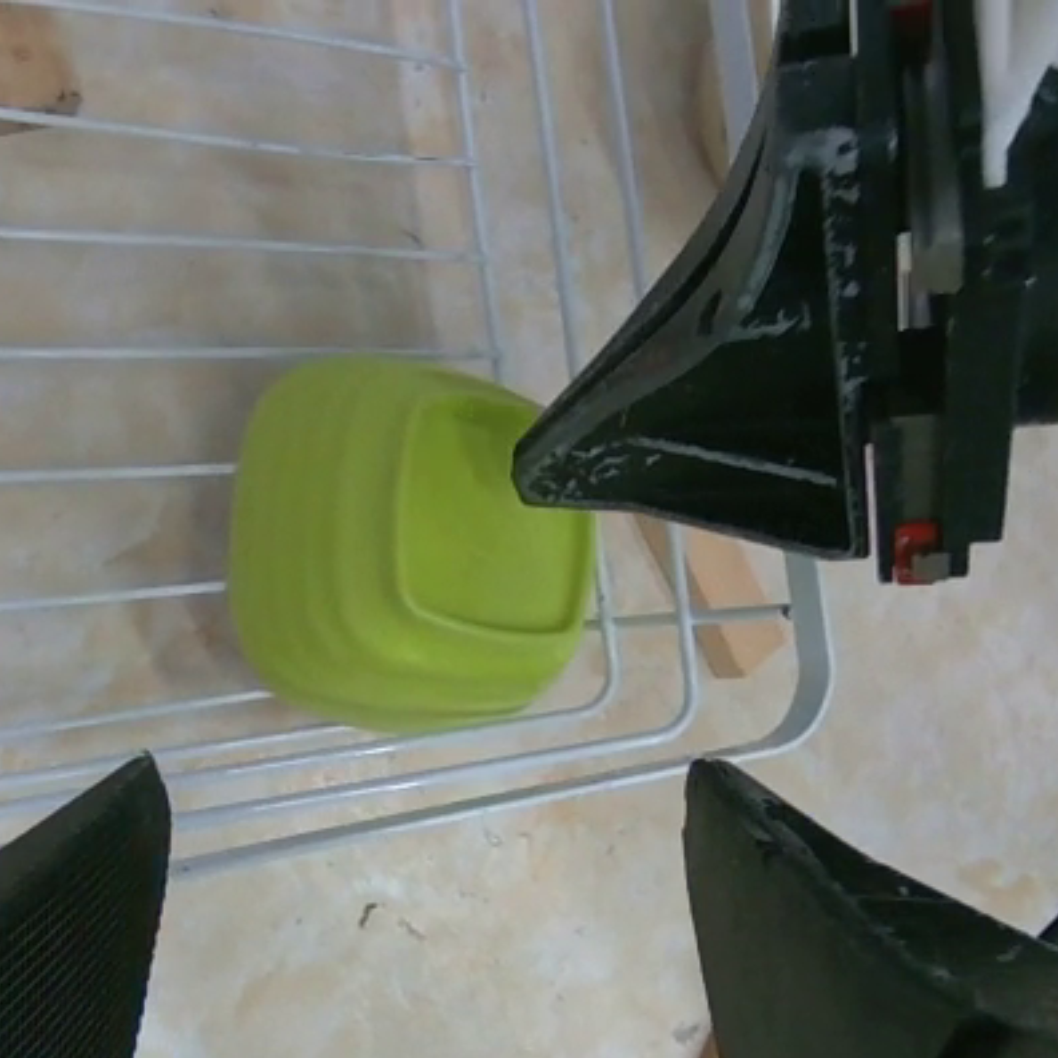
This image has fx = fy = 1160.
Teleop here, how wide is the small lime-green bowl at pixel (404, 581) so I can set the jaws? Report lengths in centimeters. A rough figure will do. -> Roughly 9 centimeters.
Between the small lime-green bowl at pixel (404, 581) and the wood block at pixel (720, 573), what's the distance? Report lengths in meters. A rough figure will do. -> Roughly 0.17 meters.
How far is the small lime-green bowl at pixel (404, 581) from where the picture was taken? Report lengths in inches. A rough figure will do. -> Roughly 11 inches.
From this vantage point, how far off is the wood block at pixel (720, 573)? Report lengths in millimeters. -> Roughly 401 millimeters.
